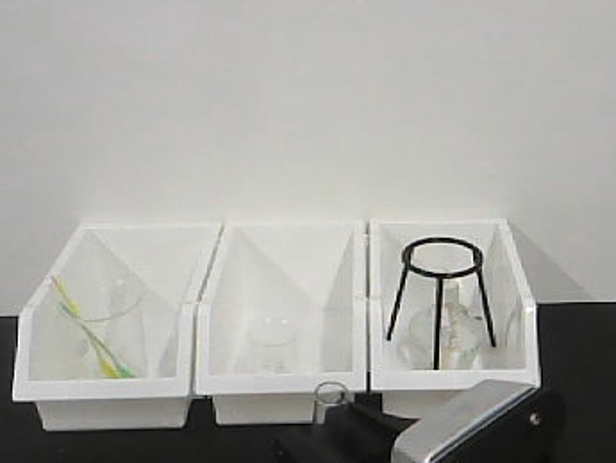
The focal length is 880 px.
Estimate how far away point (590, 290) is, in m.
1.022
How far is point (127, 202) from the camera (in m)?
0.960
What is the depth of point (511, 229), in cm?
97.5
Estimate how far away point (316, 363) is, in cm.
92.0
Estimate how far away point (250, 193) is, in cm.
96.1
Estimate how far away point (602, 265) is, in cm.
101.1
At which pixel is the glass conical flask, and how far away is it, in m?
(461, 342), 0.905 m
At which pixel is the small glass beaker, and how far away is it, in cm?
(274, 340), 94.5 cm
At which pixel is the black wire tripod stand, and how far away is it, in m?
(475, 269), 0.988 m
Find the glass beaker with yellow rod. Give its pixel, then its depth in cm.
(111, 313), 98.9 cm
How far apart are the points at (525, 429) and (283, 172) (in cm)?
63.8
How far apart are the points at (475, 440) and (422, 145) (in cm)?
63.7
